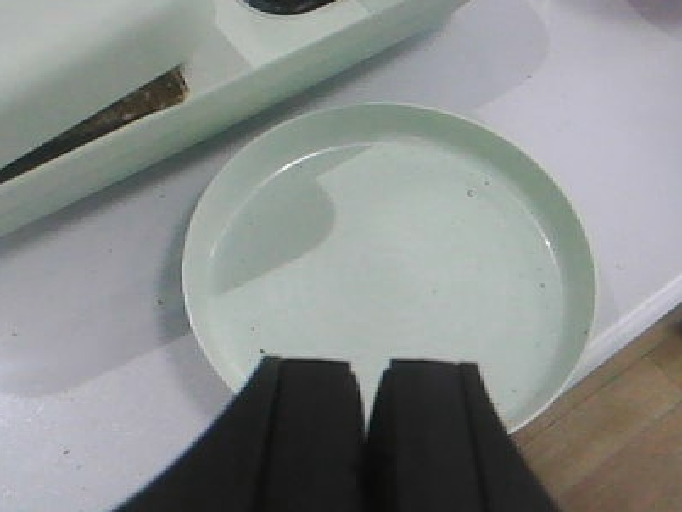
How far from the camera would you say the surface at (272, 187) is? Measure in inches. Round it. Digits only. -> 16
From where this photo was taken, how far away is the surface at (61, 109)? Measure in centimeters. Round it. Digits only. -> 33
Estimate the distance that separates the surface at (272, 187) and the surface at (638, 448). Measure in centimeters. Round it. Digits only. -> 98
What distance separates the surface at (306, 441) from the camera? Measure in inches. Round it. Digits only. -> 4
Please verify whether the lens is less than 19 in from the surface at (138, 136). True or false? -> true
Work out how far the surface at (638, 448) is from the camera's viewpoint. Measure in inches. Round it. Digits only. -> 48
